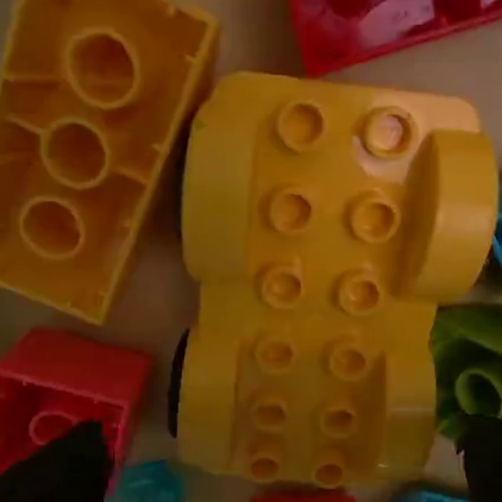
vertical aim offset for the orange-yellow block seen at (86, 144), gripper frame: 5.5 centimeters up
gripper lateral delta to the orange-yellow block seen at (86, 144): 4.0 centimeters to the left
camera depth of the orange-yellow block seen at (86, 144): 9.1 centimeters
